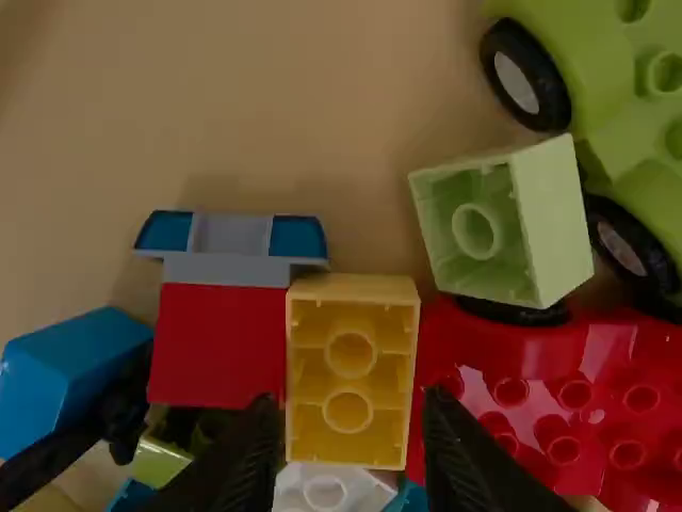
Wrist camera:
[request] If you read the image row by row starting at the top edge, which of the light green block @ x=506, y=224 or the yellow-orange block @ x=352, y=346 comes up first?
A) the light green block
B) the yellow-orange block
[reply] A) the light green block
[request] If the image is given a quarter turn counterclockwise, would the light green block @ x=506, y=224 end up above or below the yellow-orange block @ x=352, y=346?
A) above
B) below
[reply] A) above
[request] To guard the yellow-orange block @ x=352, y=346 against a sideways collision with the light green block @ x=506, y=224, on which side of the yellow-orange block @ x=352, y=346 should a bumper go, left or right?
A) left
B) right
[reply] B) right
